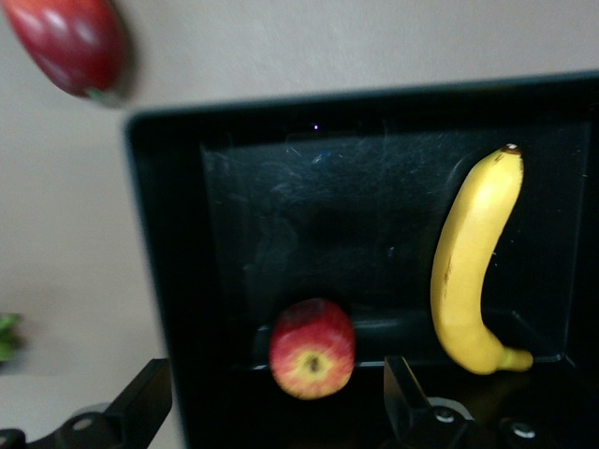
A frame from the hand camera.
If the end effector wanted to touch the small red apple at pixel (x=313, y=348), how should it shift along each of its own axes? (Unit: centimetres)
Right 1.8 centimetres, then down 3.3 centimetres, then forward 9.5 centimetres
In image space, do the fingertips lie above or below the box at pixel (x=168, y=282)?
Below
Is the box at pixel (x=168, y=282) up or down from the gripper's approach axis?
Up
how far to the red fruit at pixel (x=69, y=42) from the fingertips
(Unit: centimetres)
23.7 centimetres
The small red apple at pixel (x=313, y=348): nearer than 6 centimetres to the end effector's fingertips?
No
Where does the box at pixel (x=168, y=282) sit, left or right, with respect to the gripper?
Left
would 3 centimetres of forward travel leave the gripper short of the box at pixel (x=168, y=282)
Yes
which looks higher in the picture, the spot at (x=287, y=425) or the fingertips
The fingertips
